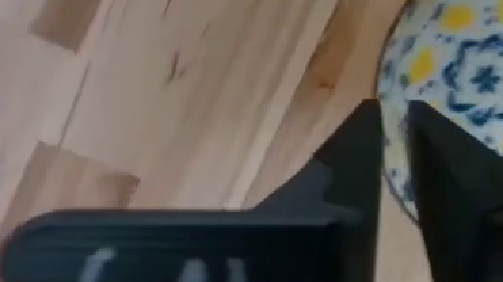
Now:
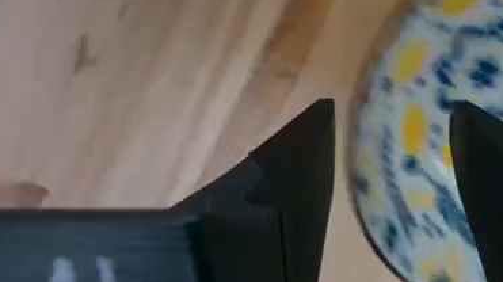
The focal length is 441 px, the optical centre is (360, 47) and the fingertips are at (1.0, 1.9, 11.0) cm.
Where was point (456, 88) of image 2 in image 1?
[462, 93]
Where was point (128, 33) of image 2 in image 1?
[207, 49]
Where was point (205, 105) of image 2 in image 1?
[263, 110]
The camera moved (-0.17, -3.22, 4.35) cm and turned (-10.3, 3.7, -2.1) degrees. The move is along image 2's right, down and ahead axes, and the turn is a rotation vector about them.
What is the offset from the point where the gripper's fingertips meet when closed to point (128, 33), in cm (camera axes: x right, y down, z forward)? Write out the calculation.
Match in image 1: (207, 49)
Lens distortion: small
Without the rotation = (207, 49) rotated by (10.3, -3.7, 2.1) degrees = (173, -39)
Disparity in y = -39 - 33 = -72 px
Pixels from centre = -39 - 47 = -86 px
Depth = (focal length * move down - pixels from centre * move ahead) / disparity = (441 * (-3.22) - (-86) * 4.35) / (-72) = (-1420.02 - (-374.1)) / (-72) = -1045.92 / (-72) = 14.5 cm
Right of the camera = (x - centre x) * depth / focal length = (128 - 360) * 14.5 / 441 = -7.6 cm
Down from the camera = (y - centre y) * depth / focal length = (33 - 47) * 14.5 / 441 = -0.5 cm
Offset = (right, down, depth) - fingertips = (-7.6, -0.5, 14.5) - (1.0, 1.9, 11.0) = (-8.6, -2.4, 3.5) cm
Would the fingertips close on that exact spot? no
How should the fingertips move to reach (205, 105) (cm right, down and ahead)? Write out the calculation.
Match in image 1: (263, 110)
Lens distortion: small
Without the rotation = (263, 110) rotated by (10.3, -3.7, 2.1) degrees = (233, 27)
Disparity in y = 27 - 105 = -78 px
Pixels from centre = 27 - 47 = -20 px
Depth = (focal length * move down - pixels from centre * move ahead) / disparity = (441 * (-3.22) - (-20) * 4.35) / (-78) = (-1420.02 - (-87)) / (-78) = -1333.02 / (-78) = 17.1 cm
Right of the camera = (x - centre x) * depth / focal length = (205 - 360) * 17.1 / 441 = -6.0 cm
Down from the camera = (y - centre y) * depth / focal length = (105 - 47) * 17.1 / 441 = 2.2 cm
Offset = (right, down, depth) - fingertips = (-6.0, 2.2, 17.1) - (1.0, 1.9, 11.0) = (-7.0, 0.3, 6.1) cm
Would the fingertips close on that exact spot? no
